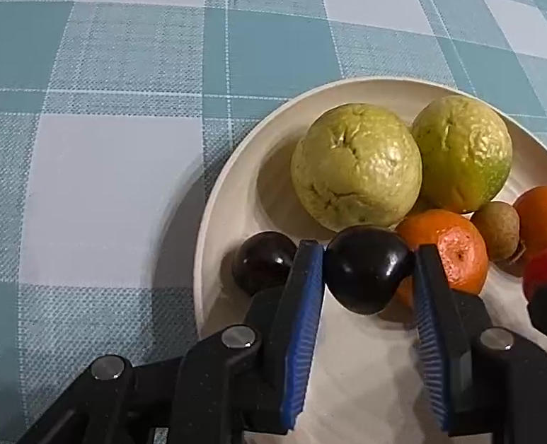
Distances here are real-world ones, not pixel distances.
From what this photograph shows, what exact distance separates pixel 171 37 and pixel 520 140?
197mm

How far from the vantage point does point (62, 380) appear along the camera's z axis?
0.141 meters

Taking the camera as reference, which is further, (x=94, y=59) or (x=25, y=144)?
(x=94, y=59)

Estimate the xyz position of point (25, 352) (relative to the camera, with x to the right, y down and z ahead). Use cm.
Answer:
(-9.6, 5.2, 14.1)

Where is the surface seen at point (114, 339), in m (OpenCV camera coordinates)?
(-0.060, 0.045, 0.152)

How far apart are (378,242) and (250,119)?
0.363 feet

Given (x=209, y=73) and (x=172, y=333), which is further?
(x=209, y=73)

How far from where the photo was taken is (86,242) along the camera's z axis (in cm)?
16.4

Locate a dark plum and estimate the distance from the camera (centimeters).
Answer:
[368, 278], 11.4 centimeters

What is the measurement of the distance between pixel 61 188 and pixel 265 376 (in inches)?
5.19

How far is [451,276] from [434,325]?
0.072 metres

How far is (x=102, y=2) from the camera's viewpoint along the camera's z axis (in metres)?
0.212

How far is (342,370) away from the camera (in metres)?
0.159

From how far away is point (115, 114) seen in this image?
189mm

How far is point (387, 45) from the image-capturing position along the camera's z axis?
9.80 inches

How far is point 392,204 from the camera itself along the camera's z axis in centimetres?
14.8

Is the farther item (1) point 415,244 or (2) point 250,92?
(2) point 250,92

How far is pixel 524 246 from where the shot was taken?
180 mm
